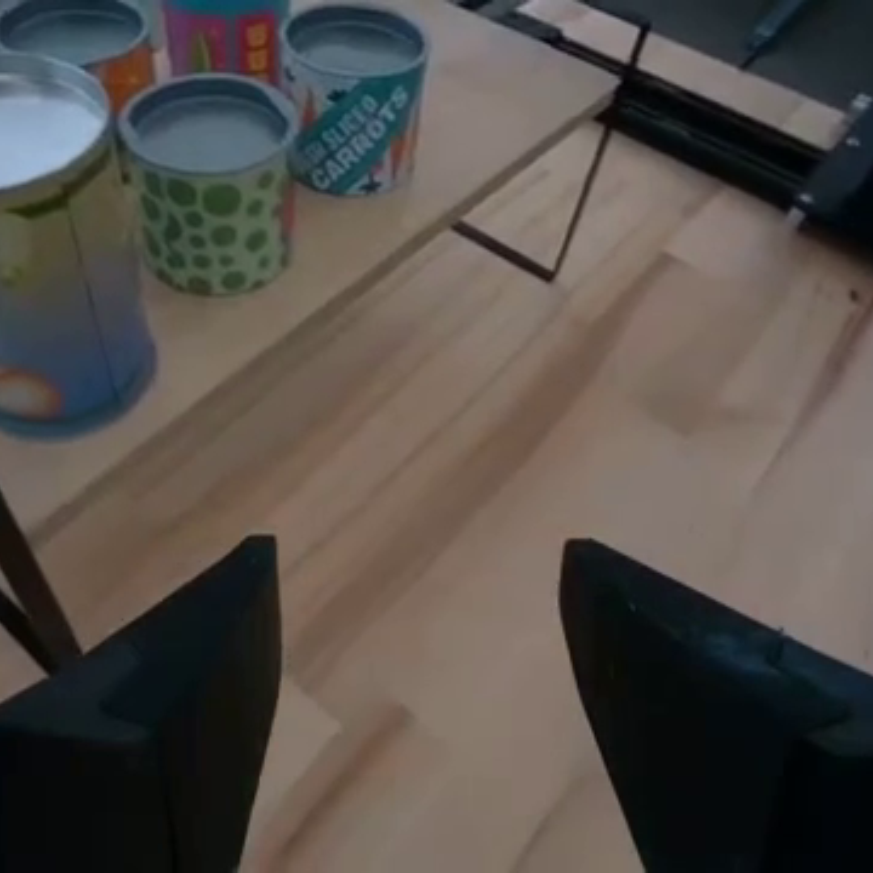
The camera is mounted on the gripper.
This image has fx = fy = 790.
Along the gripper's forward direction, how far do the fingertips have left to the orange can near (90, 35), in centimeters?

26.3 centimeters

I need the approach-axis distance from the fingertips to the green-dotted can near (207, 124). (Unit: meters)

0.212 meters

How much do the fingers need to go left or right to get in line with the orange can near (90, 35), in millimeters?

Left 123 millimeters

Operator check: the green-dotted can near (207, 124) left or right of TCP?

Left

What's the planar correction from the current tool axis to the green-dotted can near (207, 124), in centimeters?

Left 6.7 centimeters, up 6.8 centimeters

